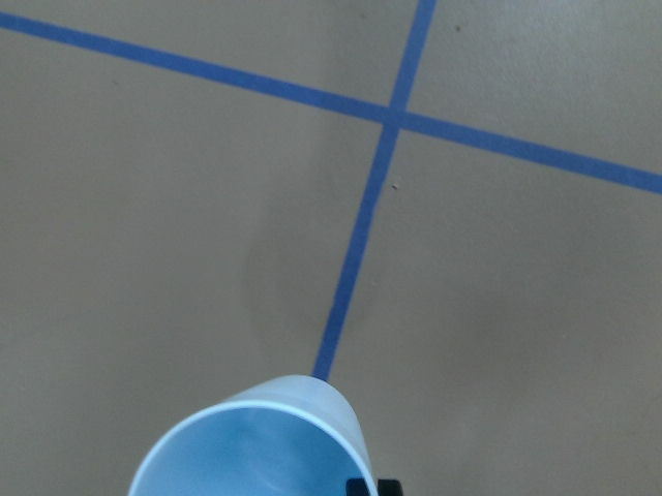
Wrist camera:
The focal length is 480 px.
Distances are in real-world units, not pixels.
Measured point to point, point 470,315 and point 232,48 are 21.3 centimeters apart.
The distance from the camera to point 394,135 is 27.6 centimeters.
Measured point to point, point 477,144 and point 54,195 are 26.5 centimeters apart.
Point 232,48 has a depth from the camera of 29.0 centimeters.
